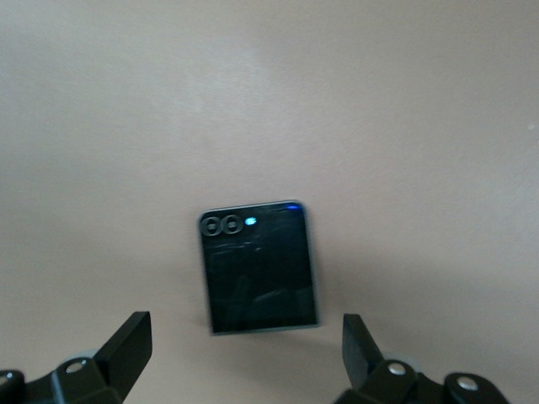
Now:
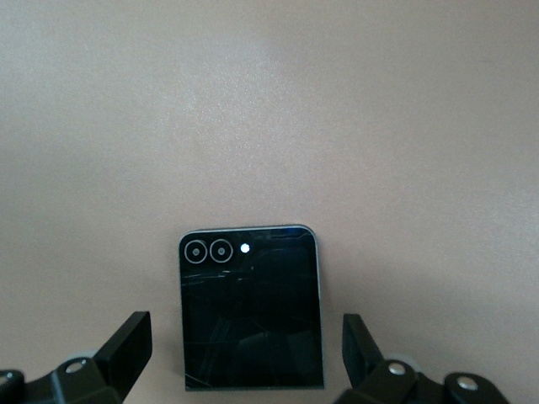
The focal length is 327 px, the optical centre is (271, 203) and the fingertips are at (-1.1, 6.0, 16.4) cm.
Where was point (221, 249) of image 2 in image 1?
[230, 223]
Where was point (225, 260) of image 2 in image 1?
[234, 231]
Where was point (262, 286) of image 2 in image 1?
[266, 251]
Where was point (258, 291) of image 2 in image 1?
[263, 255]
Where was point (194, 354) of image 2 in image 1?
[221, 306]
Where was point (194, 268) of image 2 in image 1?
[211, 239]
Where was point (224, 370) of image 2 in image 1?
[246, 317]
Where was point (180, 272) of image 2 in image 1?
[200, 243]
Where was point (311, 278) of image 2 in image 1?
[304, 242]
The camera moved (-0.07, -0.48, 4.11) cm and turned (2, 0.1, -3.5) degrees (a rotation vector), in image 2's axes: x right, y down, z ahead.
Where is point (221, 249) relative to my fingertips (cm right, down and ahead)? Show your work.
Same point in image 1: (230, 223)
Lens distortion: small
With the camera's turn undone = (230, 223) rotated by (-2, -0.1, 3.5) degrees = (228, 232)
Parallax in y = 232 − 249 = -17 px
Pixels from centre = 232 − 203 = 29 px
Depth = (focal length × move down − pixels from centre × move ahead) / parallax = (327 × (-0.48) − 29 × 4.11) / (-17) = (-156.96 − 119.19) / (-17) = -276.15 / (-17) = 16.2 cm
Right of the camera = (x − centre x) × depth / focal length = (221 − 271) × 16.2 / 327 = -2.5 cm
Down from the camera = (y − centre y) × depth / focal length = (249 − 203) × 16.2 / 327 = 2.3 cm
From the fingertips = (right, down, depth) − fingertips = (-2.5, 2.3, 16.2) − (-1.1, 6.0, 16.4) = (-1.4, -3.7, -0.2) cm
Is that point where the fingertips would close? no
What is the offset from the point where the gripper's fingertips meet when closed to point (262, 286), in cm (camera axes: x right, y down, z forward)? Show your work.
Same point in image 1: (266, 251)
Lens distortion: small
With the camera's turn undone = (266, 251) rotated by (-2, -0.1, 3.5) degrees = (262, 262)
Parallax in y = 262 − 286 = -24 px
Pixels from centre = 262 − 203 = 59 px
Depth = (focal length × move down − pixels from centre × move ahead) / parallax = (327 × (-0.48) − 59 × 4.11) / (-24) = (-156.96 − 242.49) / (-24) = -399.45 / (-24) = 16.6 cm
Right of the camera = (x − centre x) × depth / focal length = (262 − 271) × 16.6 / 327 = -0.5 cm
Down from the camera = (y − centre y) × depth / focal length = (286 − 203) × 16.6 / 327 = 4.2 cm
From the fingertips = (right, down, depth) − fingertips = (-0.5, 4.2, 16.6) − (-1.1, 6.0, 16.4) = (0.6, -1.8, 0.2) cm
Is that point where the fingertips would close? maybe
